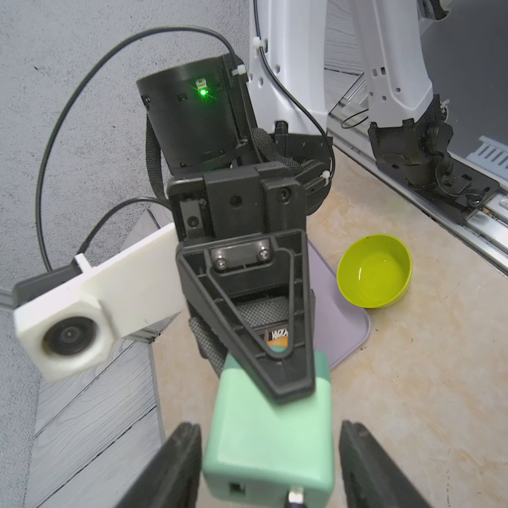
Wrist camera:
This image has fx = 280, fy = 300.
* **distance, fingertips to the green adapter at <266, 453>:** 11 mm
